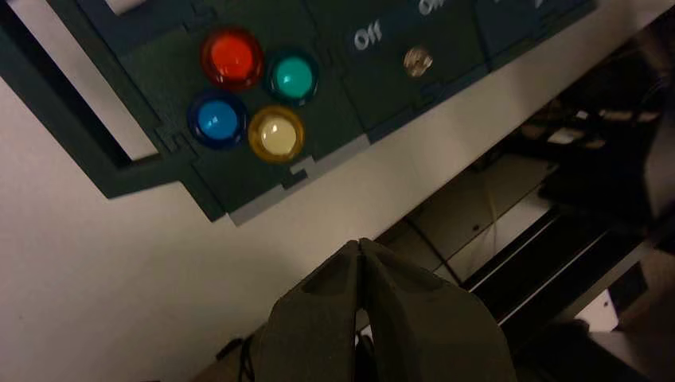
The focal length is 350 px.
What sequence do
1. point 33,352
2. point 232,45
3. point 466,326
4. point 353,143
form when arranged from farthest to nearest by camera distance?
1. point 33,352
2. point 353,143
3. point 232,45
4. point 466,326

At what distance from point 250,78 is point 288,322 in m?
0.14

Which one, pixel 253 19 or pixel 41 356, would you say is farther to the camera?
pixel 41 356

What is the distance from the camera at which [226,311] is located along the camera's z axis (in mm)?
322

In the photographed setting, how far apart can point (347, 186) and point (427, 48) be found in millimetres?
147

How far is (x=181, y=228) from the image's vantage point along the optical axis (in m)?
0.29

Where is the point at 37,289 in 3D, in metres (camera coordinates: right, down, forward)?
(-0.235, 0.076, 0.269)

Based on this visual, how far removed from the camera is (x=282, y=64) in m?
0.18

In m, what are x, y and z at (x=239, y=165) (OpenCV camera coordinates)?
(-0.056, -0.016, 0.198)

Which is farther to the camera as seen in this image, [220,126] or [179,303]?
[179,303]

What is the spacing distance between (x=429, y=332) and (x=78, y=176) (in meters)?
0.28

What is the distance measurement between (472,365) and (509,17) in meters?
0.23

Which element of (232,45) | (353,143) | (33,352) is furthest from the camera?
(33,352)

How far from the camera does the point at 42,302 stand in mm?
272

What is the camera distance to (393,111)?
8.61 inches

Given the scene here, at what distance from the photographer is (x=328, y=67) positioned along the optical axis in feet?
0.65

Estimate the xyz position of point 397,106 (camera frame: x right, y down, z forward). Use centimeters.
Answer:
(3.9, -5.5, 21.9)

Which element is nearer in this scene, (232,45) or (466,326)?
(466,326)

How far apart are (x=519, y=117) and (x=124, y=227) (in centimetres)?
38.8

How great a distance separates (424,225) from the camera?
47.0cm

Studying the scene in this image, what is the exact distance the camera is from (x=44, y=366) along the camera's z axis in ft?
0.94

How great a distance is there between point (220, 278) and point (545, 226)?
14.06 inches

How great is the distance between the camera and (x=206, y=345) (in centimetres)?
32.5
